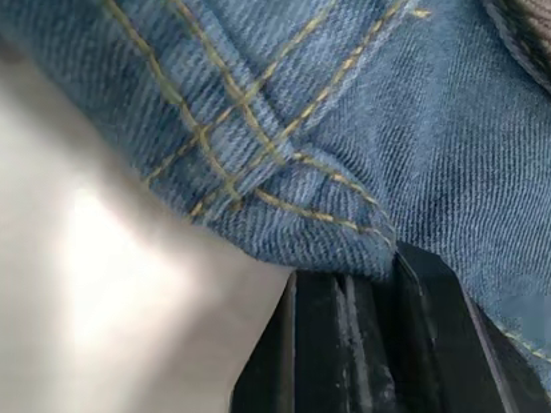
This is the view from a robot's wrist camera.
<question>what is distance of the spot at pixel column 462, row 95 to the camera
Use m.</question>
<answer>approx. 0.099 m</answer>
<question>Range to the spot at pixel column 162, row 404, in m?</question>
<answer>approx. 0.082 m</answer>
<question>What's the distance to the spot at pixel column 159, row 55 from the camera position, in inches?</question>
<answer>approx. 2.6 in</answer>
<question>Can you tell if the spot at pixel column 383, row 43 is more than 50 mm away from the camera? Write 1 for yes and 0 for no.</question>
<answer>1</answer>
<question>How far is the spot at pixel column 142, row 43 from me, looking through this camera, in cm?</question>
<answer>approx. 6.6 cm</answer>
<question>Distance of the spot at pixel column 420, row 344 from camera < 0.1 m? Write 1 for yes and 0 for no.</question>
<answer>1</answer>
